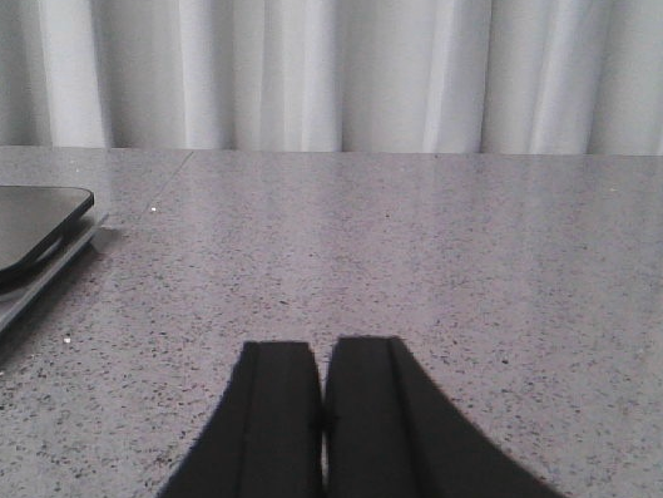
Estimate how far the spot at x=162, y=403 lies from the spot at x=489, y=369 in the physical scene.
=> around 0.162 m
What distance is the spot at x=360, y=374 from the camera at?
=> around 0.098 m
Am I right that the spot at x=162, y=403 is closer to the camera than the spot at x=184, y=72, or not?
=> yes
Which of these is closer to the viewer: the spot at x=585, y=20 or the spot at x=90, y=340?
=> the spot at x=90, y=340
Estimate the camera's range to the spot at x=489, y=369.
=> around 0.322 m
